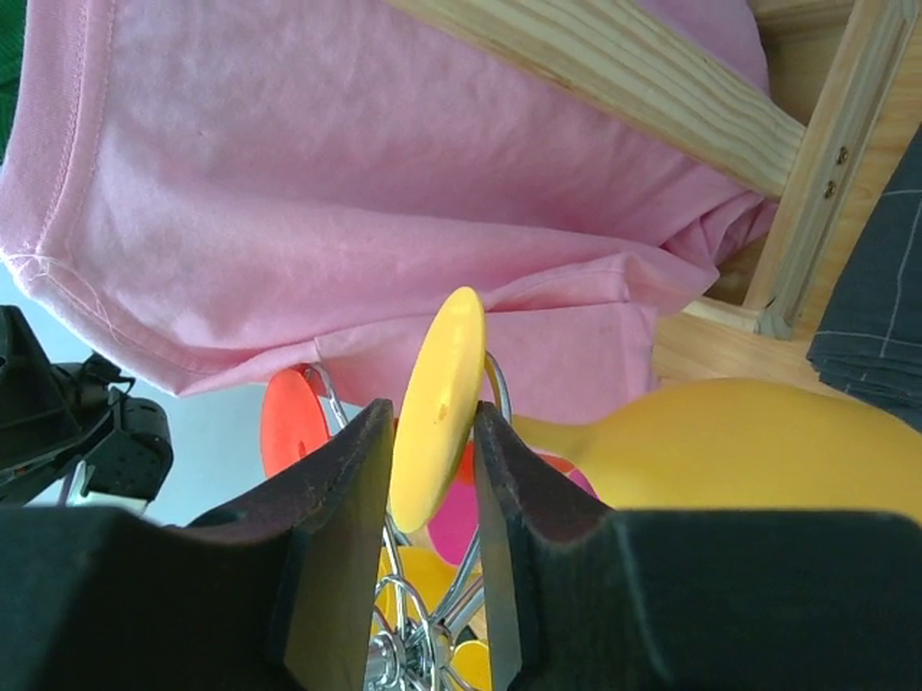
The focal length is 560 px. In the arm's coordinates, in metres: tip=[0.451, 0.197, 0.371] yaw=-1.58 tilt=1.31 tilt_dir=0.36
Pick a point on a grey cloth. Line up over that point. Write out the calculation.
Grey cloth: at (866, 351)
Where the gripper would land: (644, 435)
Offset right in the picture ~ 0.004 m
Offset up in the picture ~ 0.066 m
Picture right, in the arm's axes = (cos(yaw), sin(yaw)) = (cos(-1.58), sin(-1.58)) = (-0.009, -1.000)
Picture up, in the arm's axes = (-sin(yaw), cos(yaw)) = (1.000, -0.009)
Move = offset right * picture right + offset up * picture up = 0.004 * (-0.009, -1.000) + 0.066 * (1.000, -0.009) = (0.066, -0.005) m
Target = tip + move = (0.451, 0.197) + (0.066, -0.005) = (0.517, 0.192) m
Distance to move = sqrt(0.066**2 + (-0.005)**2) = 0.066 m
Lined up already (within 0.02 m)? 0.066 >= 0.02, so no
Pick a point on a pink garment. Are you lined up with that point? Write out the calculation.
Pink garment: at (251, 190)
Where the gripper would land: (644, 435)
Offset right in the picture ~ -0.091 m
Offset up in the picture ~ 0.098 m
Picture right, in the arm's axes = (cos(yaw), sin(yaw)) = (cos(-1.58), sin(-1.58)) = (-0.009, -1.000)
Picture up, in the arm's axes = (-sin(yaw), cos(yaw)) = (1.000, -0.009)
Move = offset right * picture right + offset up * picture up = -0.091 * (-0.009, -1.000) + 0.098 * (1.000, -0.009) = (0.099, 0.090) m
Target = tip + move = (0.451, 0.197) + (0.099, 0.090) = (0.550, 0.287) m
Distance to move = sqrt(0.099**2 + 0.090**2) = 0.134 m
Lined up (within 0.02 m)? 0.134 >= 0.02, so no
